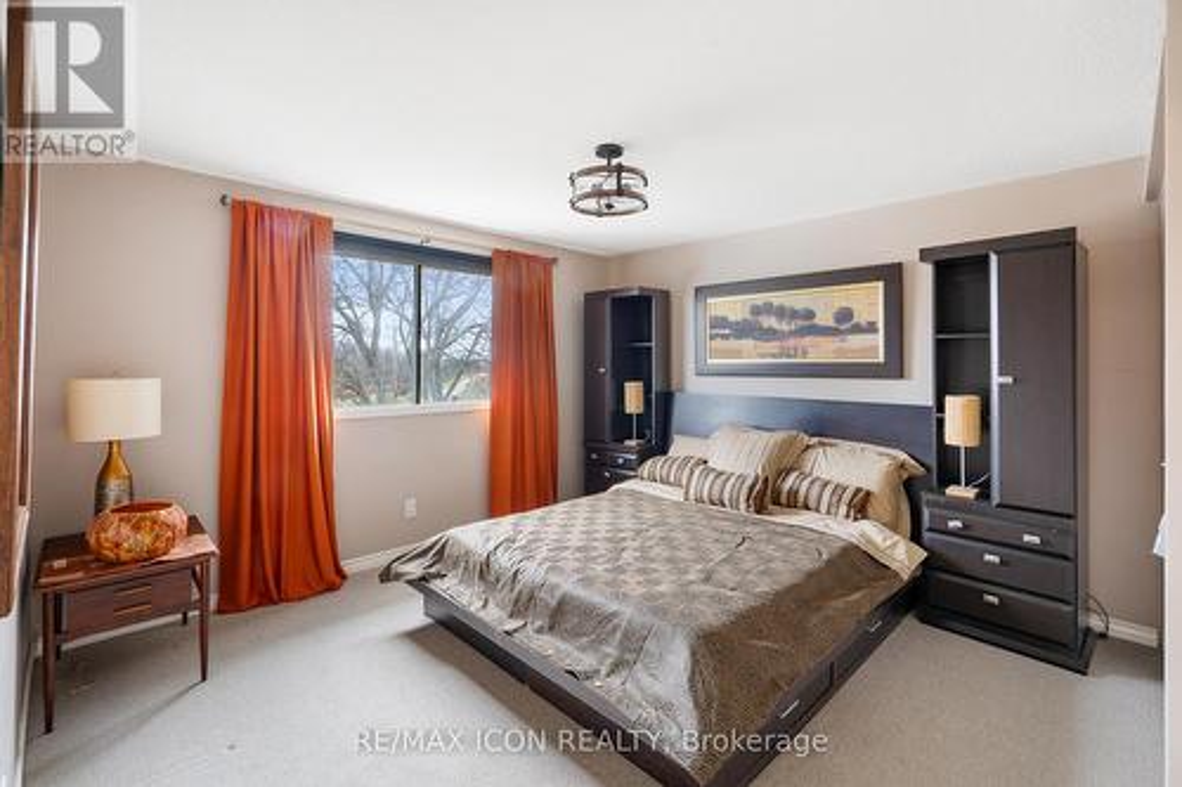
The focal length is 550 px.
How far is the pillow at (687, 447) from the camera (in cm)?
408.6
